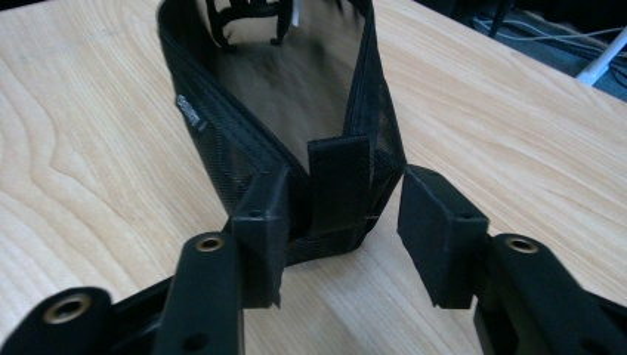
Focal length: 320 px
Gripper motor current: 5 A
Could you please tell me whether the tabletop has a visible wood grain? Yes, the tabletop has a visible wood grain.
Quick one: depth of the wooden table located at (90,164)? 7.3 inches
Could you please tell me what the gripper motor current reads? It reads 5 A.
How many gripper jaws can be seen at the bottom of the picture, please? There are two gripper jaws.
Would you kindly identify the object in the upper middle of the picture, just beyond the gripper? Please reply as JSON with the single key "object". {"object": "black mesh bag"}
